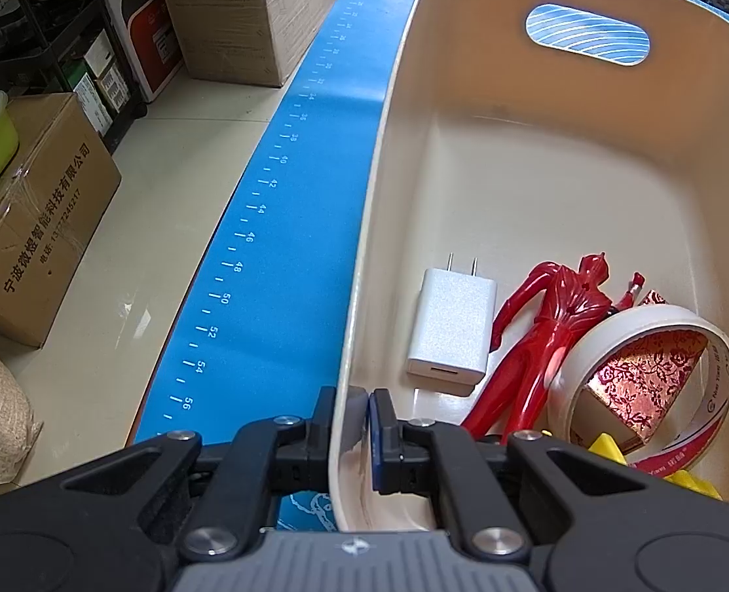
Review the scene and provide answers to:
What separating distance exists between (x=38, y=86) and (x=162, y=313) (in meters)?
0.497

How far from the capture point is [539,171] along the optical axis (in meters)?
0.282

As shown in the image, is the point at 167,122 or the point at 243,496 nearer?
the point at 243,496

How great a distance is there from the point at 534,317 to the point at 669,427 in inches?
3.43

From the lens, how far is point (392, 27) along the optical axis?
0.358 m

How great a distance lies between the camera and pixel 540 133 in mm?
295

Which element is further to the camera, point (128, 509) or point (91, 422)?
point (91, 422)

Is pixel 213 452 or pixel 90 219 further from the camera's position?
pixel 90 219

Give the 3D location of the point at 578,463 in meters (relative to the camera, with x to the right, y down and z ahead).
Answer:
(0.038, 0.030, 0.077)

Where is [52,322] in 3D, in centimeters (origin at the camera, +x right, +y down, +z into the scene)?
(-54.4, 4.9, 73.0)

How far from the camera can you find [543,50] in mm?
258

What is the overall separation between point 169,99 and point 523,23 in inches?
37.61

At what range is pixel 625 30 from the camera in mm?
368

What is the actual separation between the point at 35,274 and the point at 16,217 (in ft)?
0.348

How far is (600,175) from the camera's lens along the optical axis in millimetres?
281

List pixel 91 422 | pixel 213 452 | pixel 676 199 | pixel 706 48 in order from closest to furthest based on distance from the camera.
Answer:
pixel 213 452, pixel 706 48, pixel 676 199, pixel 91 422

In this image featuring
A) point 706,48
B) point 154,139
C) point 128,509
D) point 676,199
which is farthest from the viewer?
point 154,139

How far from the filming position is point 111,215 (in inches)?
32.90

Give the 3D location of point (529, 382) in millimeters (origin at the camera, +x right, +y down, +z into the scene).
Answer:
(66, 34, 186)

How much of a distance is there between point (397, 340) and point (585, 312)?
8.6 cm

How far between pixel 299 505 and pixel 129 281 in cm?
68.8

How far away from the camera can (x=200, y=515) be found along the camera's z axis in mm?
64

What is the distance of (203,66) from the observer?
97.8 cm
